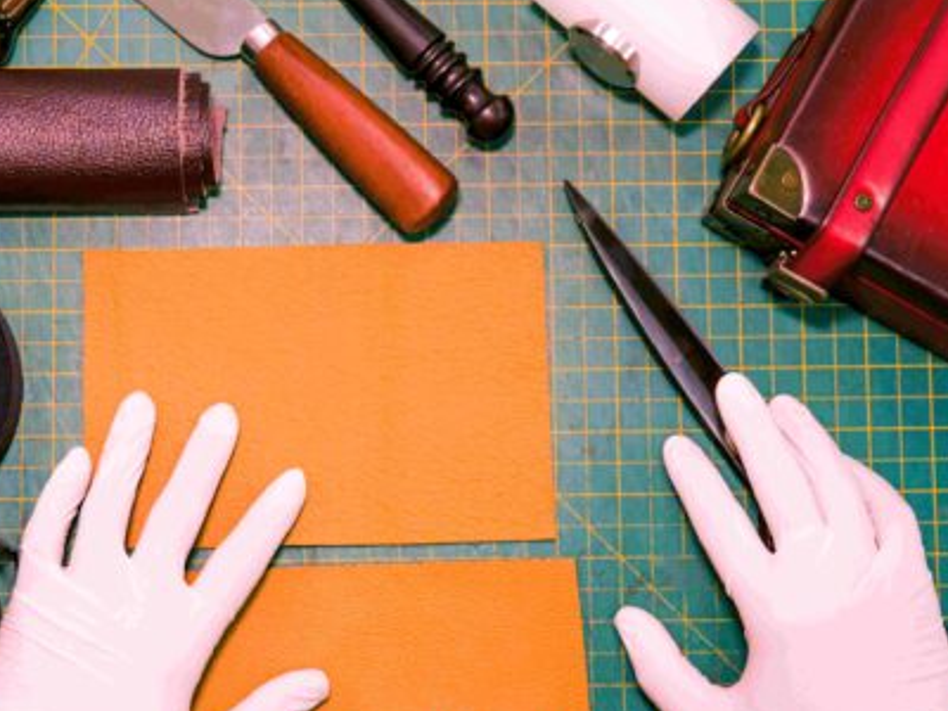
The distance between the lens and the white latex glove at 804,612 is 59 centimetres.
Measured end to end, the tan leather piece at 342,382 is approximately 19 centimetres.
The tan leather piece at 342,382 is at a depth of 62 centimetres.
